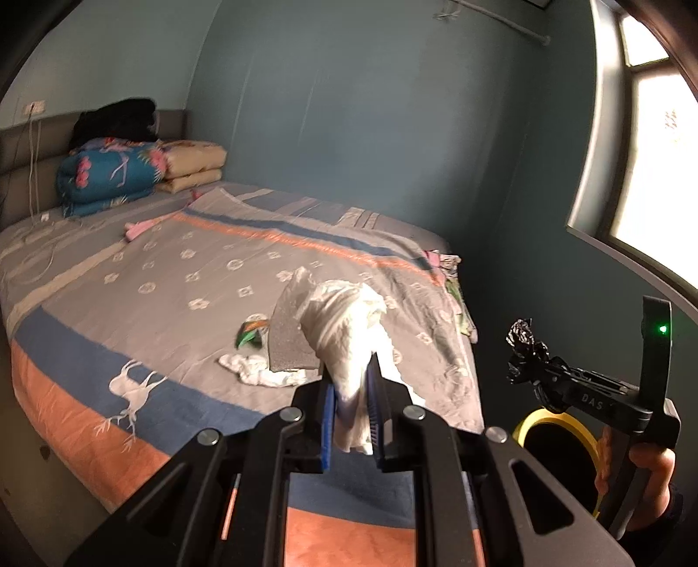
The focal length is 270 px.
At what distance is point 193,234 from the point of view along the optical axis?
785 mm

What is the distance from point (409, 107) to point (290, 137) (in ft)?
2.78

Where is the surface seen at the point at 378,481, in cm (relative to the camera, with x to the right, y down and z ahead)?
(3.9, 25.0, 30.0)

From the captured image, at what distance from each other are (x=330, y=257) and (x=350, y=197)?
1.05 m

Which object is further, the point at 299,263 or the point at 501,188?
the point at 501,188

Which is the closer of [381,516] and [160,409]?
[381,516]

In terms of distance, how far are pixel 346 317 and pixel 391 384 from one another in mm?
34

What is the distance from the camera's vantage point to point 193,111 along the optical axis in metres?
1.64

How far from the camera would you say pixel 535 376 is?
21.0 cm

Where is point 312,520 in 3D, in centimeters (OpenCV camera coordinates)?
(-4.4, 26.3, 23.1)

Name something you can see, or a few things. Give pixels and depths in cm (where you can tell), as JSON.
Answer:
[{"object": "window", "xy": [646, 174]}, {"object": "crumpled white tissue wad", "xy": [344, 344], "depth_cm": 10.8}, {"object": "bed", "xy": [175, 269], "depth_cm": 61.8}, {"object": "yellow-rimmed bin", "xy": [554, 440], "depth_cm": 36.3}]

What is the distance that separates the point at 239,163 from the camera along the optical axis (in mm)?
1794

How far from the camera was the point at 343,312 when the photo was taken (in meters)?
0.12

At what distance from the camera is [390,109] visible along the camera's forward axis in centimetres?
141.1

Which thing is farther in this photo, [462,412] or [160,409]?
[462,412]

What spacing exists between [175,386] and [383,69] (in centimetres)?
194.4

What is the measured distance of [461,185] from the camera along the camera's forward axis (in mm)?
1526

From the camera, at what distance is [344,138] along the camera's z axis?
5.161ft
